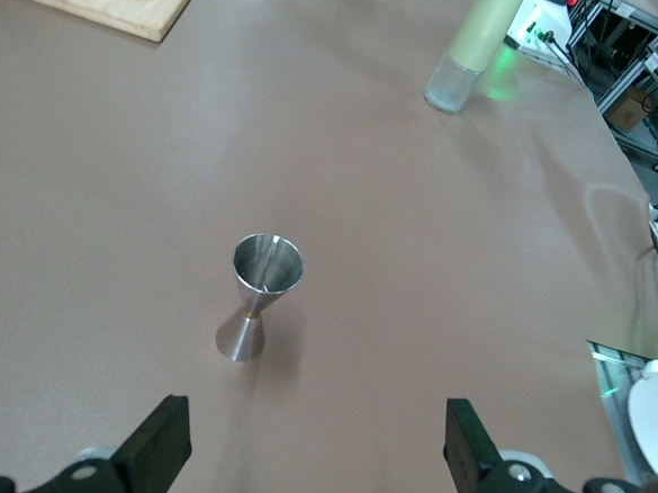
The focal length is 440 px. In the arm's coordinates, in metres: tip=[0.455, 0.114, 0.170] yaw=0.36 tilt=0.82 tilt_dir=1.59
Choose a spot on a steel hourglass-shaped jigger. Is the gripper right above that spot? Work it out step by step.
Steel hourglass-shaped jigger: pixel (262, 305)
Going straight down, the gripper lands at: (247, 488)
Error right in the picture ≈ -0.014 m, after correcting for the viewing angle (in raw pixels, the point is right of the landing spot)
Error up in the picture ≈ 0.098 m
Picture right, in the arm's axes = (cos(yaw), sin(yaw)) = (cos(0.36), sin(0.36)) = (0.936, 0.352)
Picture up, in the arm's axes = (-sin(yaw), cos(yaw)) = (-0.352, 0.936)
Move = error right × picture right + error up × picture up = -0.014 × (0.936, 0.352) + 0.098 × (-0.352, 0.936) = (-0.048, 0.087) m
Goal = tip + move = (0.455, 0.114) + (-0.048, 0.087) = (0.407, 0.201) m
Length of the move = √((-0.048)² + 0.087²) = 0.099 m
Lined up (within 0.02 m)? 0.099 ≥ 0.02, so no
